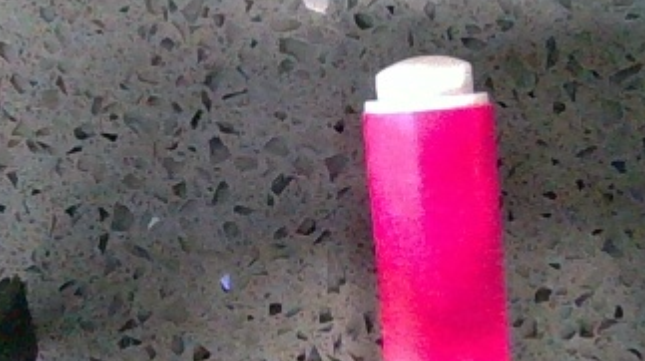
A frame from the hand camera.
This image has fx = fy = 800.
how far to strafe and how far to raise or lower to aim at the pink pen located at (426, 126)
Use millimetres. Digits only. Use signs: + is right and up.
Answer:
[8, 26]
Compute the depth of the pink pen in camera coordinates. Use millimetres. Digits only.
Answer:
88
